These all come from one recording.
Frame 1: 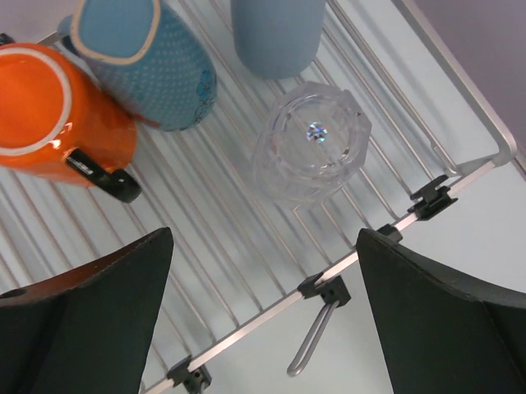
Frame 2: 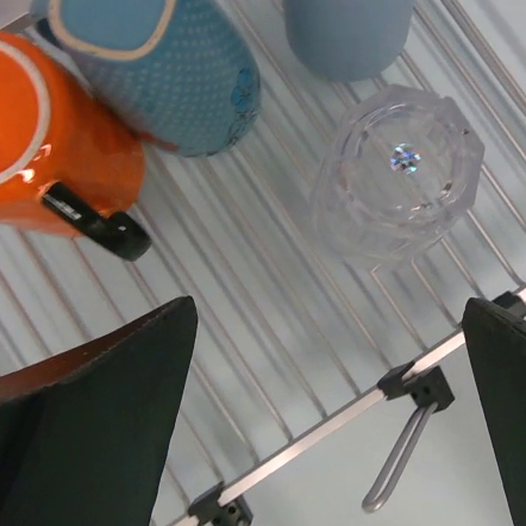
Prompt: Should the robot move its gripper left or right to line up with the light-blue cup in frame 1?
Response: left

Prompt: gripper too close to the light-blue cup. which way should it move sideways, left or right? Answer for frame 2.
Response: right

